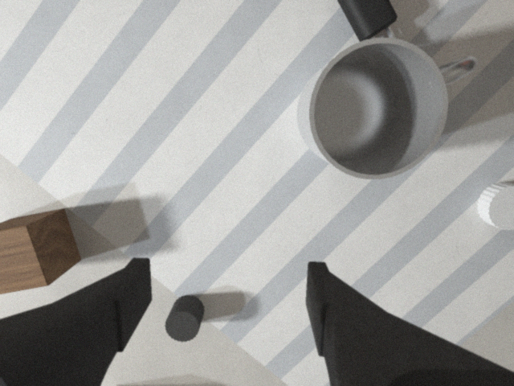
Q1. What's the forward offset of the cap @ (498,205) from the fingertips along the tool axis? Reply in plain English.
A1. About 147mm, forward only.

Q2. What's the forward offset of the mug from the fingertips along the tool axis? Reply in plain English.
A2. About 160mm, forward only.

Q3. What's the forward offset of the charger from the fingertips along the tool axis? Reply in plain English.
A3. About 143mm, forward only.

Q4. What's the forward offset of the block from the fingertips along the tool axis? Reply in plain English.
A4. About 116mm, forward only.

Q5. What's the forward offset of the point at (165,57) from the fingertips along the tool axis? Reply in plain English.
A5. About 166mm, forward only.

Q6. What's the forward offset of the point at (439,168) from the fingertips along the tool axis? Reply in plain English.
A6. About 162mm, forward only.

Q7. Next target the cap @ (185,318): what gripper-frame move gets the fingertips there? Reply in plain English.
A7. Approximately 51mm to the left, 107mm down and 136mm forward.

